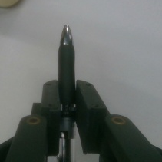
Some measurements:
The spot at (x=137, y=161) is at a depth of 0.051 m.
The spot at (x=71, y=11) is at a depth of 0.201 m.
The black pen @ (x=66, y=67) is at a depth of 0.092 m.
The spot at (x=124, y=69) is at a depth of 0.178 m.
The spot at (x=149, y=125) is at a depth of 0.160 m.
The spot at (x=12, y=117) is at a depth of 0.149 m.
